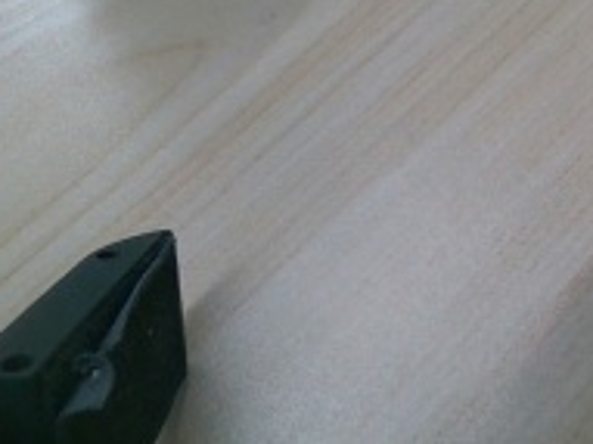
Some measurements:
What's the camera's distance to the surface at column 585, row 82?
roughly 127mm
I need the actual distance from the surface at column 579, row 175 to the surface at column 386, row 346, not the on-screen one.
roughly 48mm
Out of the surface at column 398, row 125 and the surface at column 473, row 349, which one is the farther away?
the surface at column 398, row 125
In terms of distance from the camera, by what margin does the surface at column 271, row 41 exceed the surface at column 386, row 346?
roughly 33mm
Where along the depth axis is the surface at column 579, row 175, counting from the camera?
roughly 117mm
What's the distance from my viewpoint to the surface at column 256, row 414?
roughly 102mm
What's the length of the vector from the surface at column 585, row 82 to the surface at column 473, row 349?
roughly 60mm
